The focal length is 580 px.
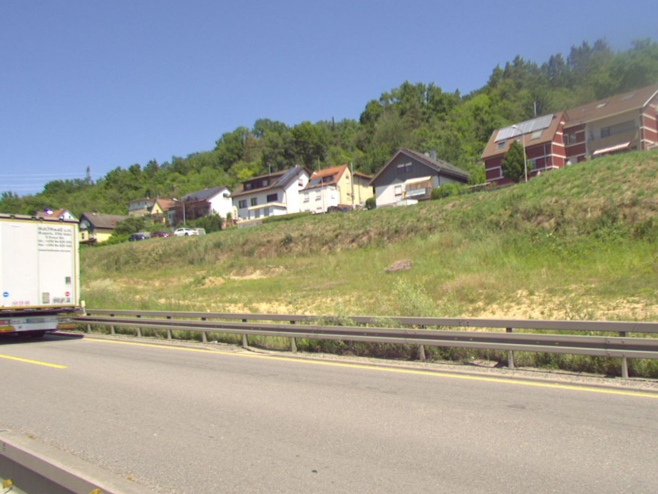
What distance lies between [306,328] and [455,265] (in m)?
17.7

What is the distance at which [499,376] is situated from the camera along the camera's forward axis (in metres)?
9.26

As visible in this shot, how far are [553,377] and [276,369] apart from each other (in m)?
5.21

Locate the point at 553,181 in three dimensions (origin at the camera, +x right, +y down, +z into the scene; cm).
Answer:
(1475, -419, 3751)

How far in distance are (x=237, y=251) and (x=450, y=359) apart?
191ft

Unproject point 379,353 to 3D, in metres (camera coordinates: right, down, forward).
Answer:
(1.09, 2.21, 12.27)

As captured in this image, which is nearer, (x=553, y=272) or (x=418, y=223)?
(x=553, y=272)

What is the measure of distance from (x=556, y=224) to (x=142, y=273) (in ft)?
187

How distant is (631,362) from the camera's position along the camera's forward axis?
29.2 ft

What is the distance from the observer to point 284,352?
14868 millimetres

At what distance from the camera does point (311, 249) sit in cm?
6074

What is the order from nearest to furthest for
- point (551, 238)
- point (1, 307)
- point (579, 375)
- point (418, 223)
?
1. point (579, 375)
2. point (1, 307)
3. point (551, 238)
4. point (418, 223)

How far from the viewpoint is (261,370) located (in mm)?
11138

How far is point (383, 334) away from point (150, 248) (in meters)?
74.1

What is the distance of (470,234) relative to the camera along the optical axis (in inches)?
1512

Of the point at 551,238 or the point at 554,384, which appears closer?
the point at 554,384

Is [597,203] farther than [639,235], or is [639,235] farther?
[597,203]

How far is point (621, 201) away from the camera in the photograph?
29650mm

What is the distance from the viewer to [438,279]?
29.0 m

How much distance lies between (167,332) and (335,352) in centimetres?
754

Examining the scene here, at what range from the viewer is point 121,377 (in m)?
10.7

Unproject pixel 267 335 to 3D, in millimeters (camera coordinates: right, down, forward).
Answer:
(-1536, 2175, 14665)

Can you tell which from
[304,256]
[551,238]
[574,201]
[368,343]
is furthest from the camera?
[304,256]
